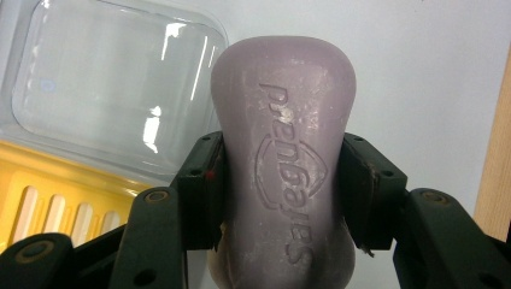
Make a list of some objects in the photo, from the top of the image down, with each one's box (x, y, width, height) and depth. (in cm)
clear plastic container: [0, 0, 227, 185], 16.6 cm
yellow plastic basket: [0, 141, 149, 112], 15.7 cm

